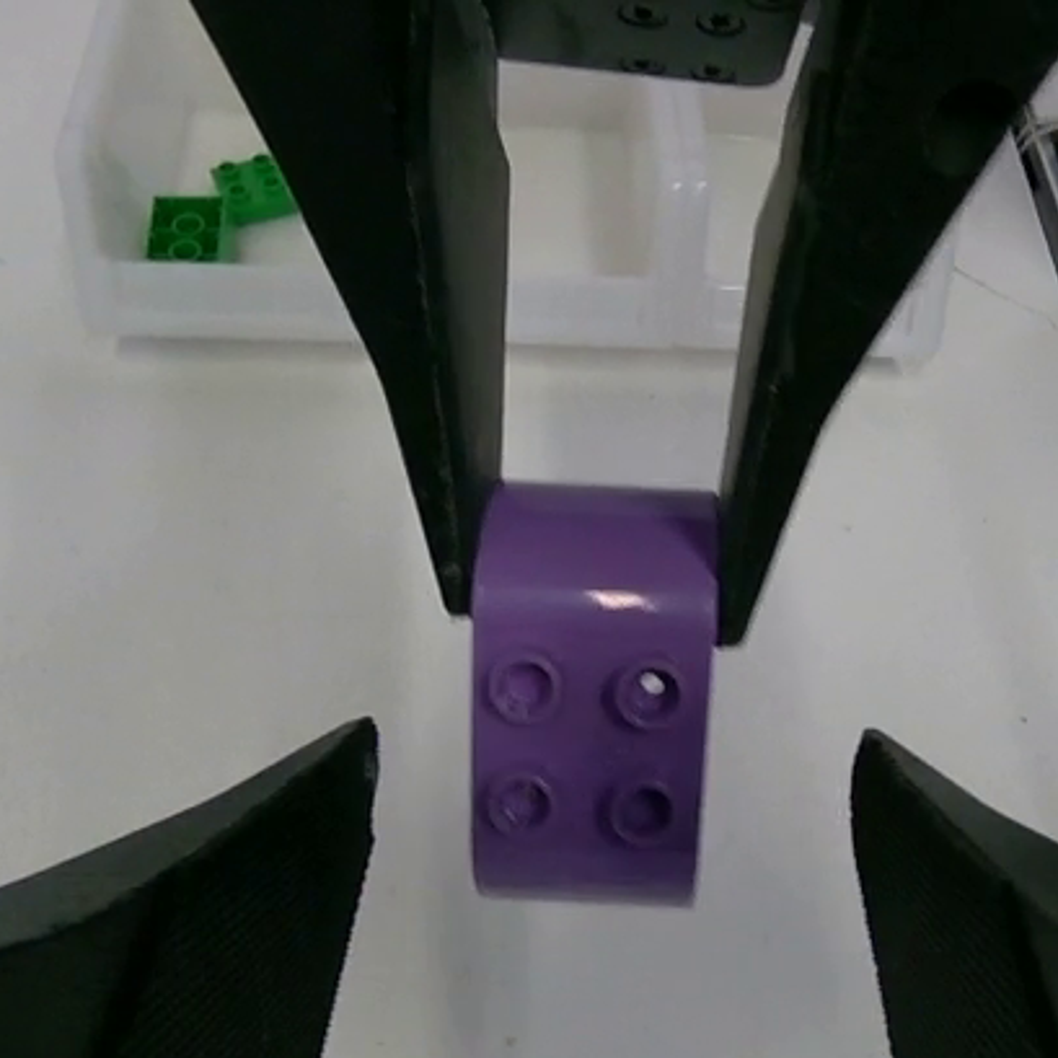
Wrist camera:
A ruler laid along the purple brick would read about 2 in.
